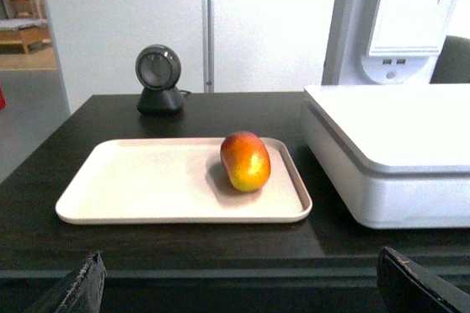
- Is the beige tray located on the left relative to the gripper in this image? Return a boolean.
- true
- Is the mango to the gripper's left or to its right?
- right
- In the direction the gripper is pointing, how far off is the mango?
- about 31.3 cm
